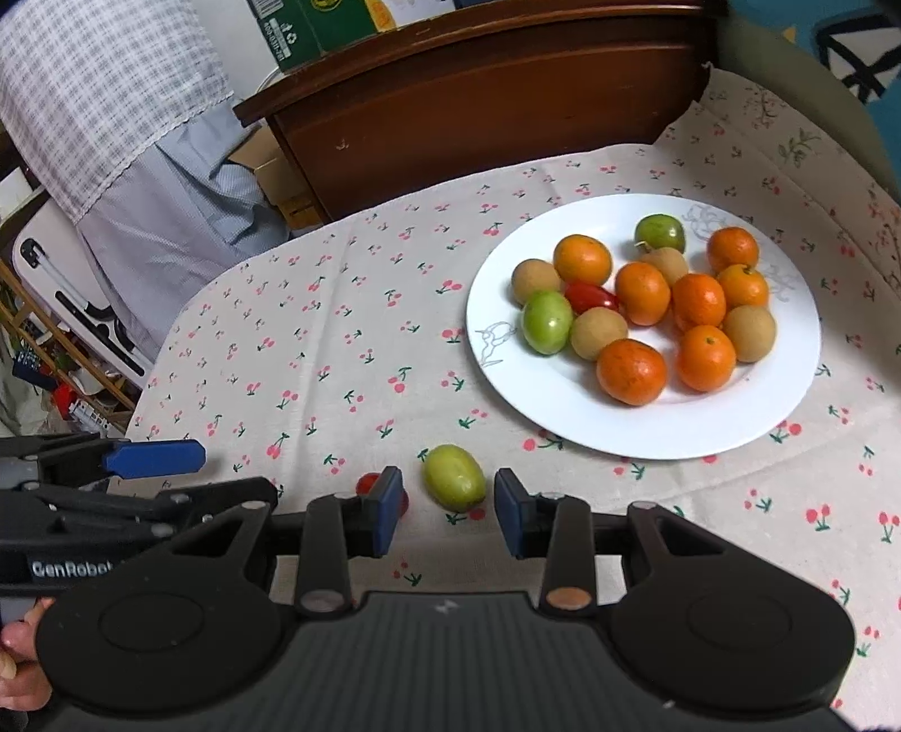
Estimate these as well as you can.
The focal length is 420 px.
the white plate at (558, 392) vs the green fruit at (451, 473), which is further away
white plate
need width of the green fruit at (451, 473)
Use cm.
2.3
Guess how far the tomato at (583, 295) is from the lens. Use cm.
20.6
